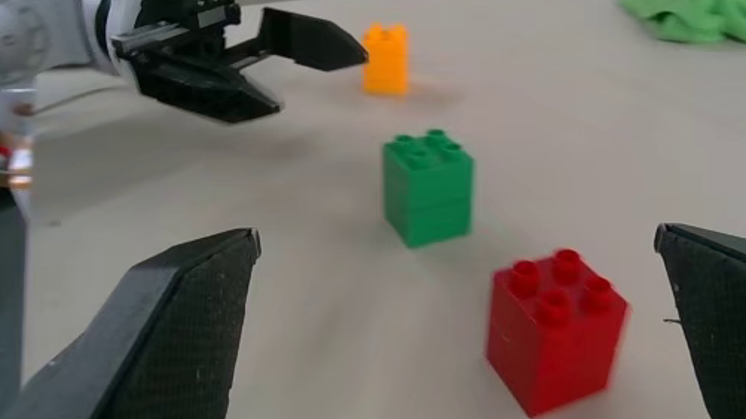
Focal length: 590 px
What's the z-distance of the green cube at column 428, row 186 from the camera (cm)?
25.8 cm
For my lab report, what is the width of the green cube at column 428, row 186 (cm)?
4.2 cm
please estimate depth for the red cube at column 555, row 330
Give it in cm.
17.0 cm
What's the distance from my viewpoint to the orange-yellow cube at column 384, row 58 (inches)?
16.5 in
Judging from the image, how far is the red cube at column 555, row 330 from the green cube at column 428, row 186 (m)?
0.107 m
